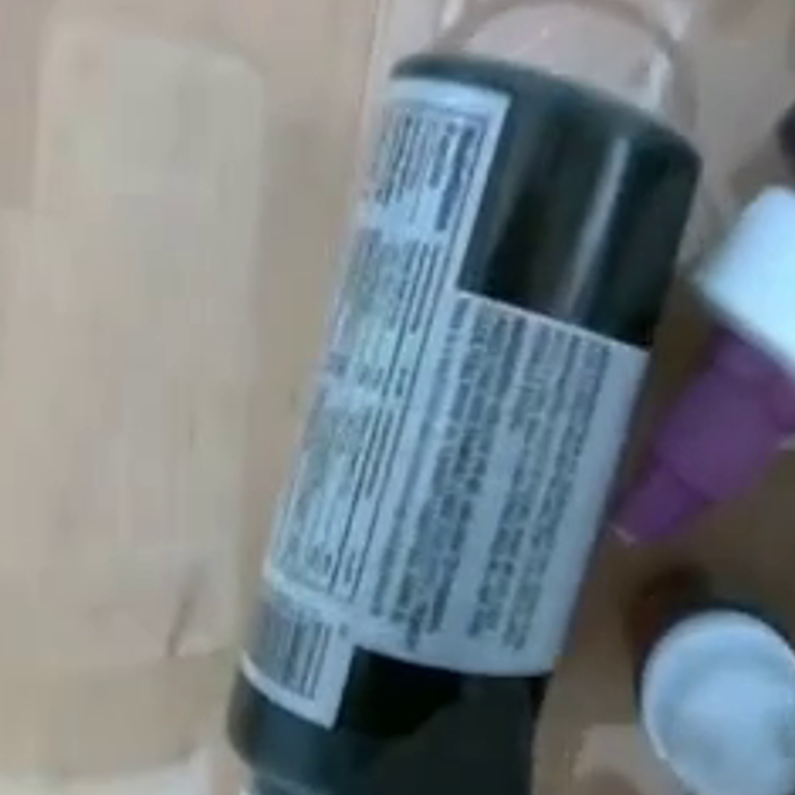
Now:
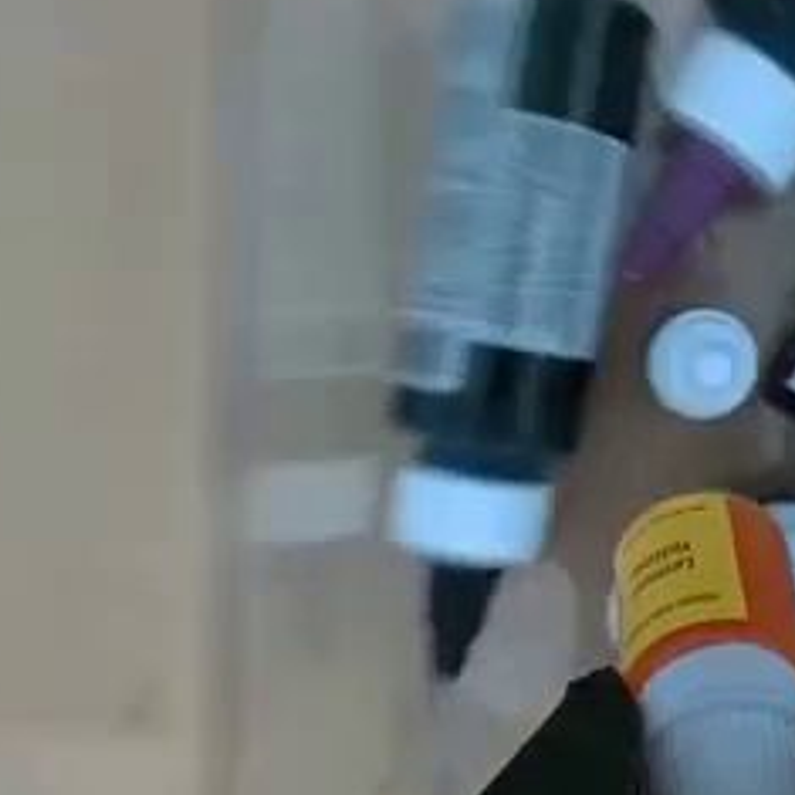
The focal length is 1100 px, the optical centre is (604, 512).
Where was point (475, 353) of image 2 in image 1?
[366, 665]
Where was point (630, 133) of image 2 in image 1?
[650, 325]
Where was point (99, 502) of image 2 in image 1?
out of view
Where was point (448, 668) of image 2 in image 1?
out of view
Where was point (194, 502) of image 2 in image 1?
out of view
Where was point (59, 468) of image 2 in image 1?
out of view
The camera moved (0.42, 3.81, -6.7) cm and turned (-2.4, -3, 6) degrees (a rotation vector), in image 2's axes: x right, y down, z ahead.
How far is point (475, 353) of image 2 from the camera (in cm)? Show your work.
In image 1: (366, 665)
Lens distortion: small
Corrected for the turn = (366, 665) rotated by (2.4, 3, -6) degrees = (441, 638)
Parallax in y = 638 - 353 = 285 px
Pixels from centre = 638 - 512 = 126 px
Depth = (focal length × move down - pixels from centre × move ahead) / parallax = (1100 × 3.81 - 126 × (-6.7)) / 285 = (4191 - (-844.2)) / 285 = 5035.2 / 285 = 17.7 cm
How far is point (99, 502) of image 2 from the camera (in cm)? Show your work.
In image 1: out of view, so can't triangulate
Estimated depth ≈ 22.0 cm
